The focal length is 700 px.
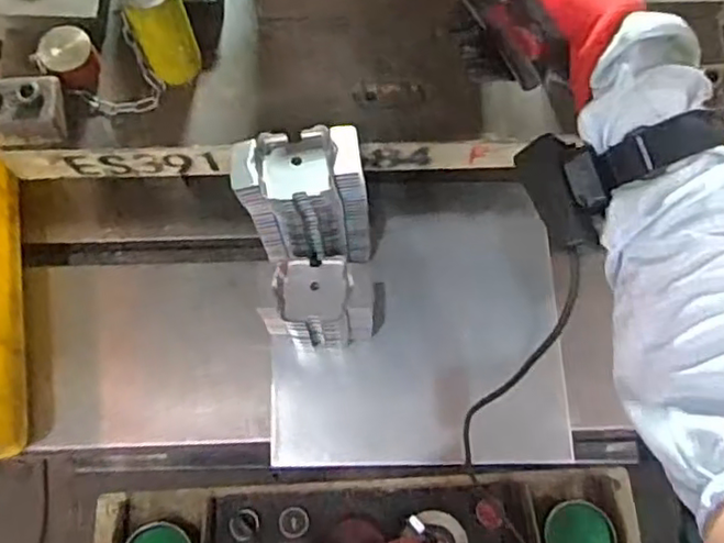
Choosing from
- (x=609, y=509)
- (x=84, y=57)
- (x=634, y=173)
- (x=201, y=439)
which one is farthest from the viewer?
(x=609, y=509)

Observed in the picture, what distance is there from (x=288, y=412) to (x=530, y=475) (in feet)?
0.965

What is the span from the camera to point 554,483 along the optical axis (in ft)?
2.424

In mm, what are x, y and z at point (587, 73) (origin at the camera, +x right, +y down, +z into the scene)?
(125, -110, 391)

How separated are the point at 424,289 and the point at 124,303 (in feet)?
0.904

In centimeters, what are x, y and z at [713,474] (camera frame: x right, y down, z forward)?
(16.7, 9.6, 32.8)

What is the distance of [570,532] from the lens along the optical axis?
27.11 inches

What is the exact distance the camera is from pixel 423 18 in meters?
0.588

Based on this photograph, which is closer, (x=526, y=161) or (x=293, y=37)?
(x=526, y=161)

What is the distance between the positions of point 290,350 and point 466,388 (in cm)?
16.4

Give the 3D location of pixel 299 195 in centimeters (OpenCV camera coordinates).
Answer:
(-4.4, -5.3, 49.1)

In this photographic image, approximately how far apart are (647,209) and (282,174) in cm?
24.8

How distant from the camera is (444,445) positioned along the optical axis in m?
0.606

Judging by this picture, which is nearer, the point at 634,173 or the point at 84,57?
the point at 634,173

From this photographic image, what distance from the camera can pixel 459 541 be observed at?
2.304 ft

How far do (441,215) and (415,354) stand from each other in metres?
0.133

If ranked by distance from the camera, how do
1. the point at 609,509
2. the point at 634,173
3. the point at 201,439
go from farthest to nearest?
1. the point at 609,509
2. the point at 201,439
3. the point at 634,173

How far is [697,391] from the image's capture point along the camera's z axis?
0.355 meters

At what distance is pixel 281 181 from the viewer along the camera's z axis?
49.7 cm

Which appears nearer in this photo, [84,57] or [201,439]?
[84,57]

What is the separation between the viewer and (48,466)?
158.2cm

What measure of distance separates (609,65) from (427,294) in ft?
1.023

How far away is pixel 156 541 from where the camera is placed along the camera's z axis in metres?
0.664
